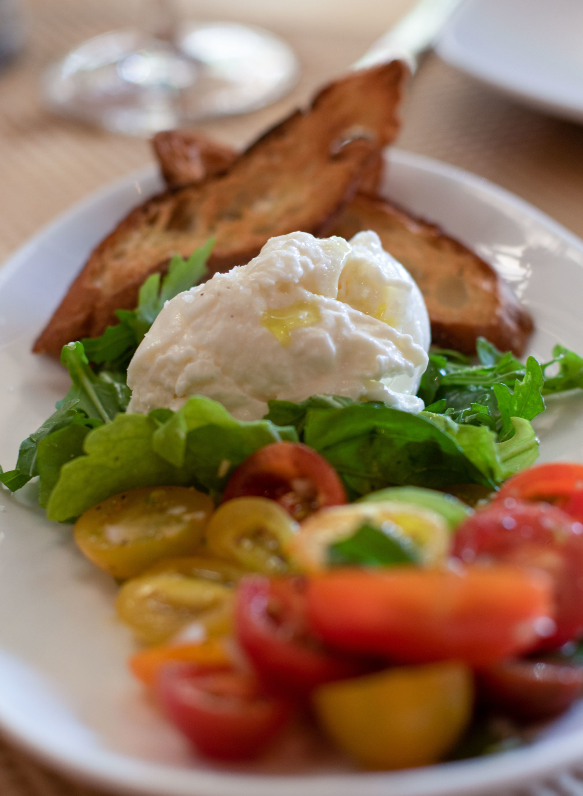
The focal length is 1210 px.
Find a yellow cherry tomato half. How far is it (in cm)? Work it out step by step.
Location: (373, 515)
Endpoints: (290, 537), (446, 525)
Size in pixels = sqrt((446 - 290)^2 + (537 - 525)^2) = 156 px
Real size ≈ 3.2 cm
Distance = focal length * real size / size in pixels = 1210 * 3.2 / 156 = 24.8 cm
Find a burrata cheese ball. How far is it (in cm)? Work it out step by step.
Location: (290, 331)
Endpoints: (132, 360), (423, 307)
Size in pixels = sqrt((423 - 132)^2 + (360 - 307)^2) = 296 px
Real size ≈ 7.6 cm
Distance = focal length * real size / size in pixels = 1210 * 7.6 / 296 = 31.1 cm
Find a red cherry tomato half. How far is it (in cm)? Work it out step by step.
Location: (430, 613)
Endpoints: (308, 610), (549, 610)
Size in pixels = 549 - 308 = 241 px
Real size ≈ 4.5 cm
Distance = focal length * real size / size in pixels = 1210 * 4.5 / 241 = 22.6 cm
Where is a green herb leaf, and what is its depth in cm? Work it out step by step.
Location: (157, 453)
Endpoints: (57, 482), (293, 429)
Size in pixels = sqrt((293 - 57)^2 + (482 - 429)^2) = 242 px
Real size ≈ 5.8 cm
Distance = focal length * real size / size in pixels = 1210 * 5.8 / 242 = 29.0 cm
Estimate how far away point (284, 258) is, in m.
0.312
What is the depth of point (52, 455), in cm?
30.3
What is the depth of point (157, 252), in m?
0.399
